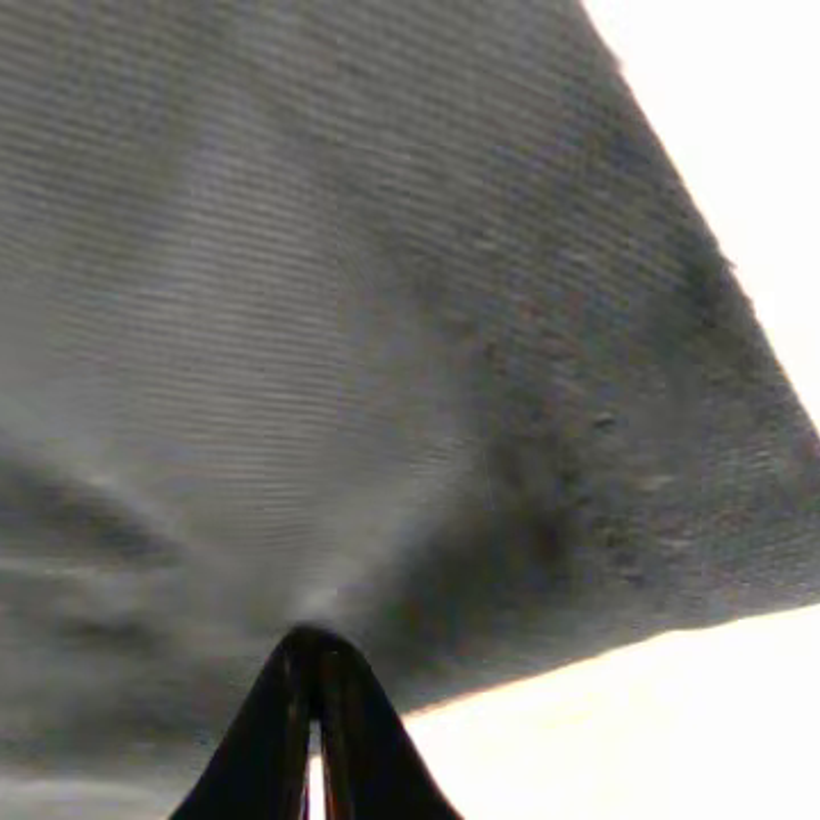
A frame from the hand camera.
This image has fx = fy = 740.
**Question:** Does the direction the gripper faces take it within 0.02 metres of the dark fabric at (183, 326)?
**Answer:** No.

